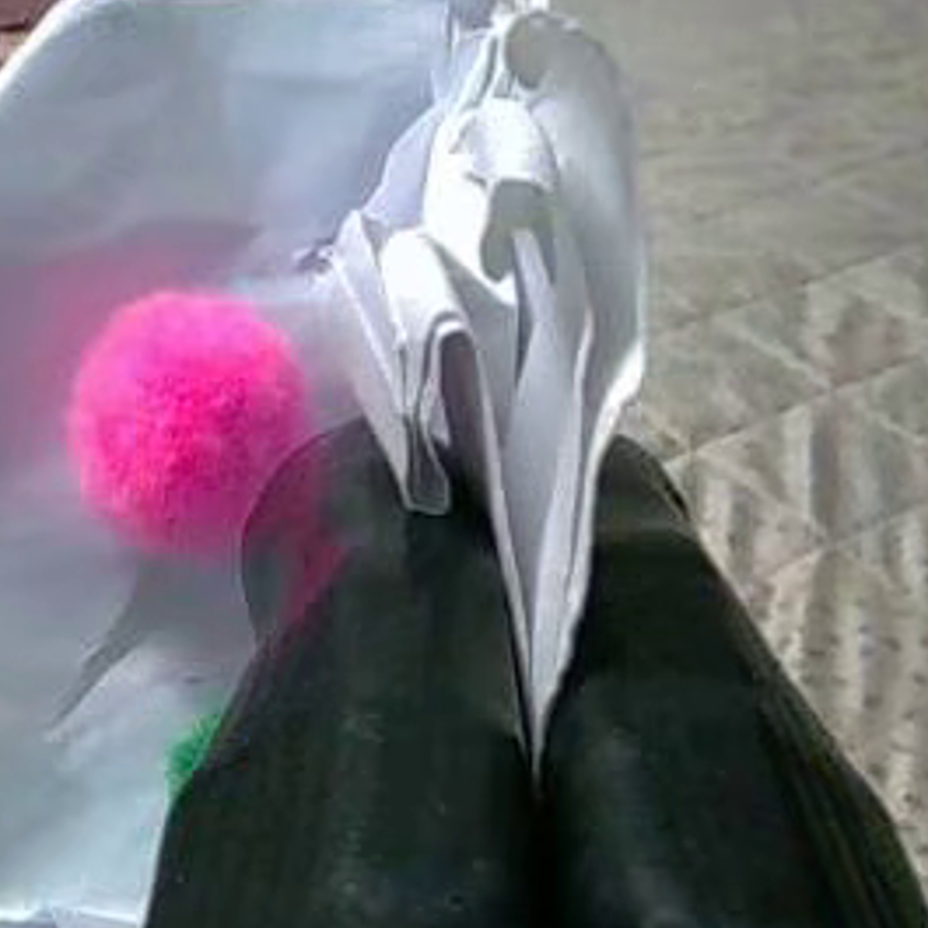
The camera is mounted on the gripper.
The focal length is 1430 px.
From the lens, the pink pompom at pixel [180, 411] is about 0.109m away.
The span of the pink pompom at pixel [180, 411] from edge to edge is 0.018m.
